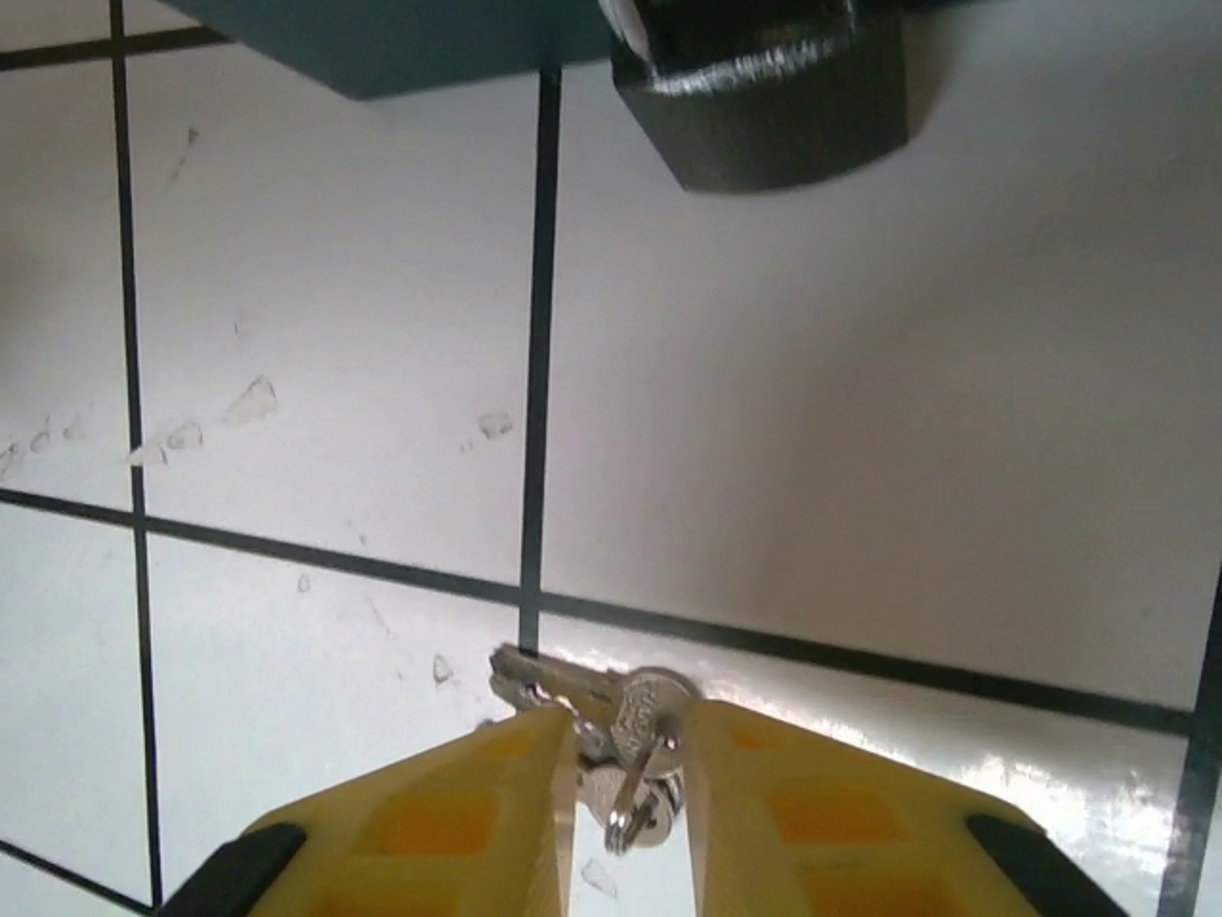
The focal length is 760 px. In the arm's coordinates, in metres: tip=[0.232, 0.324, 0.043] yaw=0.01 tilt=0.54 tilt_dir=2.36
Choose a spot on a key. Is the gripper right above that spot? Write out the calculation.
Key: pixel (621, 723)
Going straight down, the gripper lands at: (701, 662)
Error right in the image ≈ -0.014 m
Error up in the image ≈ -0.011 m
Image right, in the arm's axes = (cos(yaw), sin(yaw)) = (cos(0.01), sin(0.01)) = (1.000, 0.010)
Image up, in the arm's axes = (-sin(yaw), cos(yaw)) = (-0.010, 1.000)
Move = error right · image right + error up · image up = -0.014 · (1.000, 0.010) + (-0.011) · (-0.010, 1.000) = (-0.014, -0.011) m
New position = tip + move = (0.232, 0.324) + (-0.014, -0.011) = (0.218, 0.313) m
Length of the move = √((-0.014)² + (-0.011)²) = 0.018 m
Lined up (within 0.02 m)? 0.018 < 0.02, so yes
